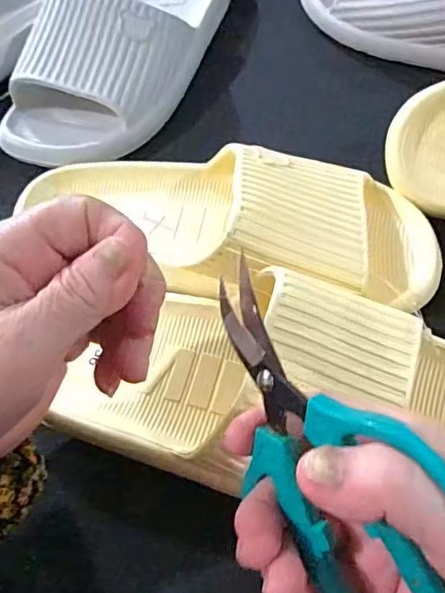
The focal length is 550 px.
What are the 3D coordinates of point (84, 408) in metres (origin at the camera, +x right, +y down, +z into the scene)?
(-0.070, 0.058, 0.285)

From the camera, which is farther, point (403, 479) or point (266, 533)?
point (266, 533)

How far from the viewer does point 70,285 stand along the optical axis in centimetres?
19.5

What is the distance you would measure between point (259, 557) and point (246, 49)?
0.39 metres

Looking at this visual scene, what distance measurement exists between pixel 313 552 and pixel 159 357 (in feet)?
0.44

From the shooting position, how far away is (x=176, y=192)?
14.30 inches

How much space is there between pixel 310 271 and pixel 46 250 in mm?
132

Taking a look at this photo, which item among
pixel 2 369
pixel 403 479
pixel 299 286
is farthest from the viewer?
pixel 299 286

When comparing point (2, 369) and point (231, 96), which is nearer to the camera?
point (2, 369)

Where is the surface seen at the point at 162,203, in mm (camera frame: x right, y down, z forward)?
(-38, -59, 360)

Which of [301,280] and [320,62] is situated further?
[320,62]

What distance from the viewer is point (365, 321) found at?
255mm

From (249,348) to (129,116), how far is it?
243 mm

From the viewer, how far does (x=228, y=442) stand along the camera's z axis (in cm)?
21.4

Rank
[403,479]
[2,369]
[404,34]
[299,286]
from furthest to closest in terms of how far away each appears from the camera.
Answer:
[404,34]
[299,286]
[2,369]
[403,479]

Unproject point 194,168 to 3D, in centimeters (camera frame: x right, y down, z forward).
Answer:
(-1.7, -8.2, 36.2)

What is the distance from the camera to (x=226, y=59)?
1.456 ft

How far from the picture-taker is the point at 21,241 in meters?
0.20

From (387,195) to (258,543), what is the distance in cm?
22.9

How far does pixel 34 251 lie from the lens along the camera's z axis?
0.661 feet

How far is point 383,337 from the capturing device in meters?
0.25

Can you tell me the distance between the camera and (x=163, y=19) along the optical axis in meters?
0.41

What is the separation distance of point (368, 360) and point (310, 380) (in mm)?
32
